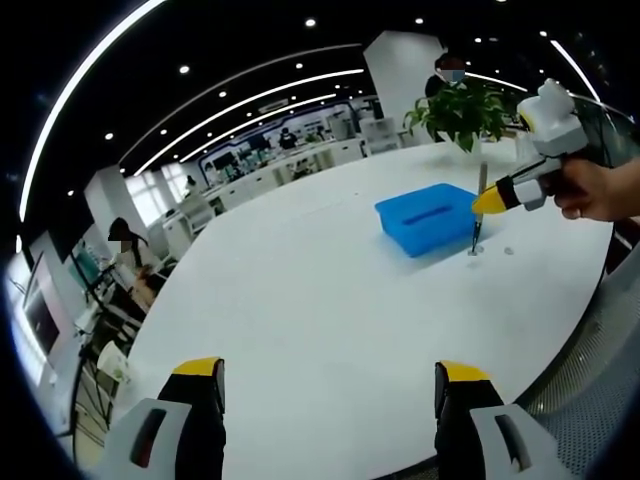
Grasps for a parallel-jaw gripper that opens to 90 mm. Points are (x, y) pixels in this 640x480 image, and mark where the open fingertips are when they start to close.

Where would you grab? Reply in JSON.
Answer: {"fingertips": [[465, 235], [485, 236]]}

